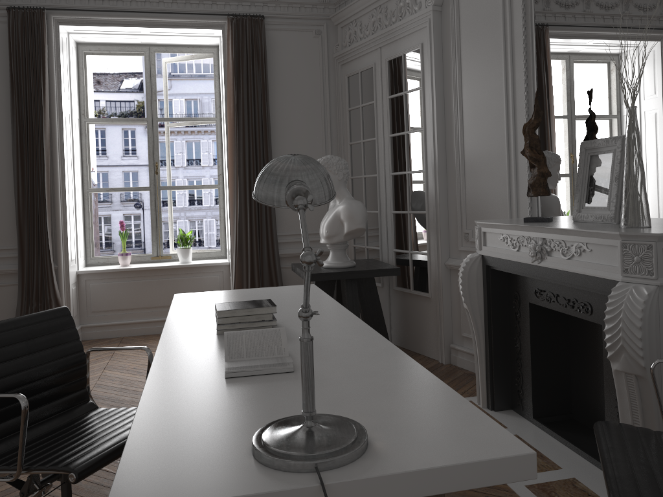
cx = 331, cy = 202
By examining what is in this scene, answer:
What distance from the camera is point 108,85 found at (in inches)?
341

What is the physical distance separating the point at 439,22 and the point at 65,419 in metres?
3.64

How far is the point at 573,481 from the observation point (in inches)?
101

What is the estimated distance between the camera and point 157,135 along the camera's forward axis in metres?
6.11

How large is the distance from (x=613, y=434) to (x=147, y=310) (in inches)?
192

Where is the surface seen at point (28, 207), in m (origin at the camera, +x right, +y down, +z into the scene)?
(-2.73, 0.05, 5.15)

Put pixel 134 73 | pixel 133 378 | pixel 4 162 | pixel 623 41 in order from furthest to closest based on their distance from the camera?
1. pixel 134 73
2. pixel 4 162
3. pixel 133 378
4. pixel 623 41

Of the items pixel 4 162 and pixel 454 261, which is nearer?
pixel 454 261

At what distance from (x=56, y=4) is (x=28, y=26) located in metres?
0.33

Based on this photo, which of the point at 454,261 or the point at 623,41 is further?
the point at 454,261

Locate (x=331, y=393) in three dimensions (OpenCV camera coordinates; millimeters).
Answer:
(1, 562, 1676)

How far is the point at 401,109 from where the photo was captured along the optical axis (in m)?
4.83

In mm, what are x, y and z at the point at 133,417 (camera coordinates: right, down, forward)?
(-723, 787, 2086)

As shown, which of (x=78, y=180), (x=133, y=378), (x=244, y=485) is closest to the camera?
(x=244, y=485)

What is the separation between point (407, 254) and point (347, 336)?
2.54 metres

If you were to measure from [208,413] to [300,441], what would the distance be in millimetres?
389

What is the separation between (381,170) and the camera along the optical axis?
5137 mm

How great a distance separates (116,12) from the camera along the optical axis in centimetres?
538

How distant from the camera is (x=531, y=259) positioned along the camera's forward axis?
2.93m

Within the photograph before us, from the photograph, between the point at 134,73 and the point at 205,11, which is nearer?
the point at 205,11

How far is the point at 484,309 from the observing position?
3.47m

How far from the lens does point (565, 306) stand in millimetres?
2884

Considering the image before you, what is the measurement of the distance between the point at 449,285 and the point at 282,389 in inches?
114
